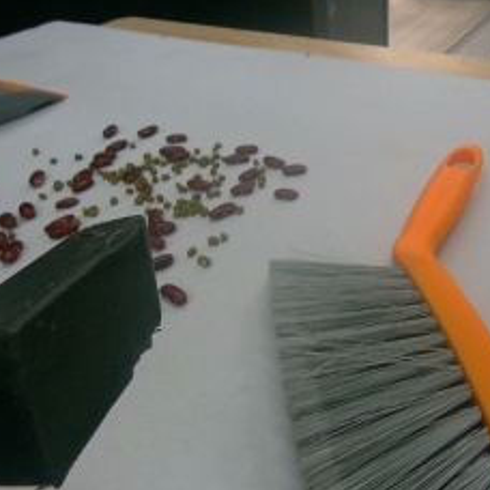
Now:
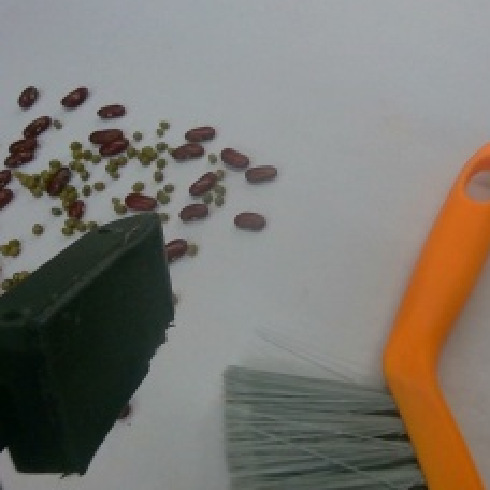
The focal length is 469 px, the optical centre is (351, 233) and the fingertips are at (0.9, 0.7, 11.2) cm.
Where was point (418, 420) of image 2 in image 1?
[424, 274]
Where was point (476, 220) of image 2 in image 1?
[457, 178]
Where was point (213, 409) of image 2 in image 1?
[257, 295]
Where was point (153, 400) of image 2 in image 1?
[205, 295]
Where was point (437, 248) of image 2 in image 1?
[430, 192]
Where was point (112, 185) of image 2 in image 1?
[176, 177]
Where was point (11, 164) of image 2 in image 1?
[94, 166]
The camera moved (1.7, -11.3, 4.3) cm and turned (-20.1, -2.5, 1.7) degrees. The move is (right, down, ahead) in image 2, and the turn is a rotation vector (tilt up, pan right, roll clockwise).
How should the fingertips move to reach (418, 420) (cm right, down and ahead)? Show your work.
Same point in image 1: (424, 274)
Lens distortion: small
Corrected for the turn = (424, 274) rotated by (20.1, 2.5, -1.7) degrees = (447, 103)
Parallax in y = 103 - 420 = -317 px
Pixels from centre = 103 - 233 = -130 px
Depth = (focal length × move down - pixels from centre × move ahead) / parallax = (469 × (-11.3) - (-130) × 4.3) / (-317) = (-5299.7 - (-559)) / (-317) = -4740.7 / (-317) = 15.0 cm
Right of the camera = (x - centre x) × depth / focal length = (418 - 351) × 15.0 / 469 = 2.1 cm
Down from the camera = (y - centre y) × depth / focal length = (420 - 233) × 15.0 / 469 = 6.0 cm
From the fingertips = (right, down, depth) - fingertips = (2.1, 6.0, 15.0) - (0.9, 0.7, 11.2) = (1.2, 5.3, 3.8) cm
If I closed now, would that point be between the fingertips? no
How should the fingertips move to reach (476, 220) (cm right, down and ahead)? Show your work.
Same point in image 1: (457, 178)
Lens distortion: small
Corrected for the turn = (457, 178) rotated by (20.1, 2.5, -1.7) degrees = (488, -10)
Parallax in y = -10 - 220 = -230 px
Pixels from centre = -10 - 233 = -243 px
Depth = (focal length × move down - pixels from centre × move ahead) / parallax = (469 × (-11.3) - (-243) × 4.3) / (-230) = (-5299.7 - (-1044.9)) / (-230) = -4254.8 / (-230) = 18.5 cm
Right of the camera = (x - centre x) × depth / focal length = (476 - 351) × 18.5 / 469 = 4.9 cm
Down from the camera = (y - centre y) × depth / focal length = (220 - 233) × 18.5 / 469 = -0.5 cm
From the fingertips = (right, down, depth) - fingertips = (4.9, -0.5, 18.5) - (0.9, 0.7, 11.2) = (4.0, -1.2, 7.3) cm
If I closed now, would that point be between the fingertips? no
